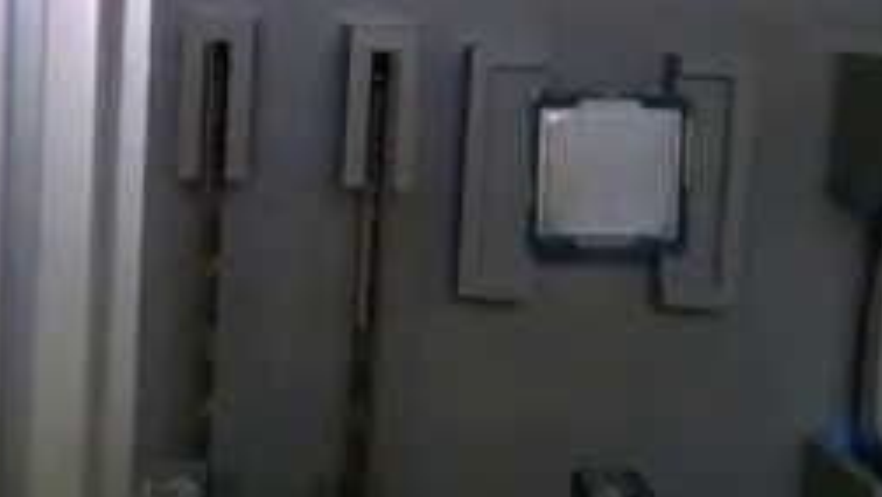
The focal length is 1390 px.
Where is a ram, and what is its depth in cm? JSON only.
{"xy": [369, 218], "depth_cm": 31.6}
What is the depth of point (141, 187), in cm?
32.8
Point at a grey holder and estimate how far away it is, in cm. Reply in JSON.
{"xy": [764, 43], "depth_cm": 32.1}
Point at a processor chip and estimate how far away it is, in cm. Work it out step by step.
Pixel: (607, 173)
Edges: (609, 96), (609, 250)
Apparent size = 250 - 96 = 154 px
Physical size: about 3.5 cm
Depth = focal length * physical size / apparent size = 1390 * 3.5 / 154 = 31.6 cm
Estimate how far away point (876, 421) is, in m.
0.316
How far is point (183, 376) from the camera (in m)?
0.325
